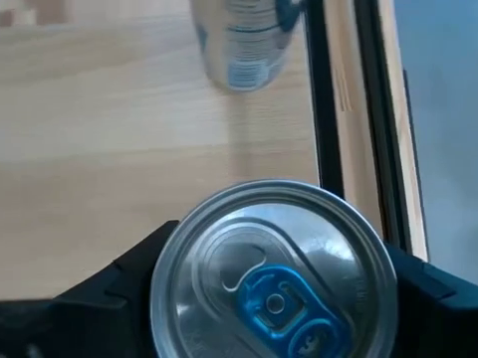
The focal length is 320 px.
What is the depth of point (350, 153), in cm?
35.1
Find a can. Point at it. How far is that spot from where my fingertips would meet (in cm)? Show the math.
Where the fingertips would meet: pixel (265, 233), depth ≈ 10.9 cm
Can: pixel (273, 284), depth ≈ 7.0 cm
Forward = object depth - fingertip depth = 7.0 - 10.9 = -3.9 cm
Right of the fingertips ≈ -0.2 cm
Down from the fingertips ≈ 0.5 cm
Total distance = sqrt(forward^2 + right^2 + down^2) = sqrt((-3.9)^2 + (-0.2)^2 + 0.5^2) = 3.9 cm
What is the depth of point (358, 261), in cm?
7.1
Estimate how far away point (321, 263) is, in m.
0.071
